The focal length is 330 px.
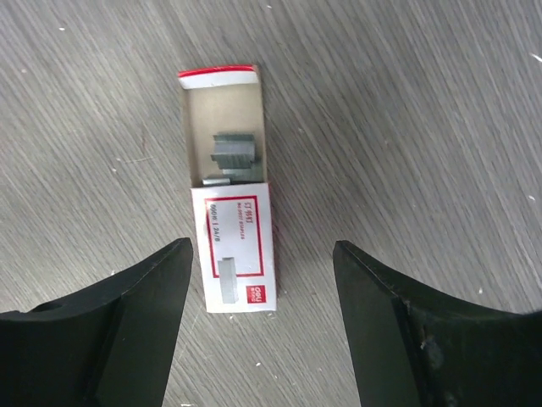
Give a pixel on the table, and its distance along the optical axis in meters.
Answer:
(406,102), 0.158 meters

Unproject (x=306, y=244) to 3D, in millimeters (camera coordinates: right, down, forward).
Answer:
(22, 20, 179)

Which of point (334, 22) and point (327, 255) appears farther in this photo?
point (327, 255)

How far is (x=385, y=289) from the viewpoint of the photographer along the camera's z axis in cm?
8.9

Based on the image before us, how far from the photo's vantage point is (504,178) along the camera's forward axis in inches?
6.38

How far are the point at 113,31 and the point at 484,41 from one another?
6.86 inches

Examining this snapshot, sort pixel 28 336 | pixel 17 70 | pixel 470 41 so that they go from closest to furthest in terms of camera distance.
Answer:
pixel 28 336 < pixel 470 41 < pixel 17 70

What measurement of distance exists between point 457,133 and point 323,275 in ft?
0.32

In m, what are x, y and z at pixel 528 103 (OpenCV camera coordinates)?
(0.122, -0.048, 0.153)

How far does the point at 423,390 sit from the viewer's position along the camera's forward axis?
7.0 cm

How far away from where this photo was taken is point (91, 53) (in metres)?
0.16

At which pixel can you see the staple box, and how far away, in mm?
(227,191), 163 mm

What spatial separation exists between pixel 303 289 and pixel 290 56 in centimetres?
12.1

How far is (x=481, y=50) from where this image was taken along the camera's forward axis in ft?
0.49

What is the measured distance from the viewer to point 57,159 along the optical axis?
179 millimetres

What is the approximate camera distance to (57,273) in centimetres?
19.6

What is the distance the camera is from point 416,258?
17.5cm

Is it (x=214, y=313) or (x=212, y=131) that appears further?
(x=214, y=313)

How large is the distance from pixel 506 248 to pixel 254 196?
133 millimetres
